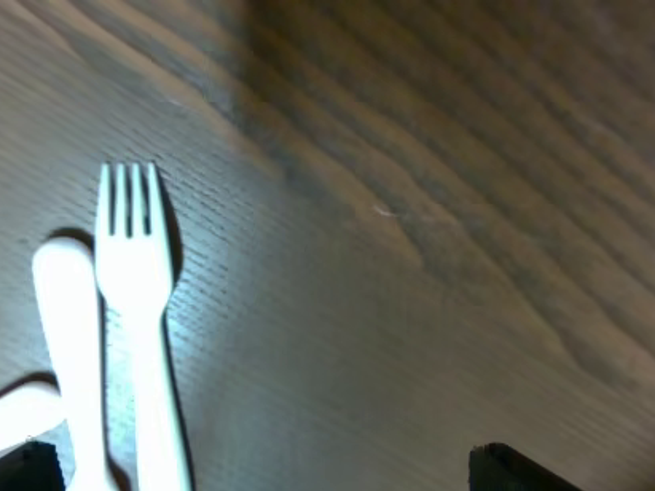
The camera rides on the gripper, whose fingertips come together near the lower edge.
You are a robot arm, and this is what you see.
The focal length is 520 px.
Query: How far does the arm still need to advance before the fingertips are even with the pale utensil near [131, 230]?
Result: 10.3 centimetres.
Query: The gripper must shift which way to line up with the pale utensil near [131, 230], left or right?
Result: Left.
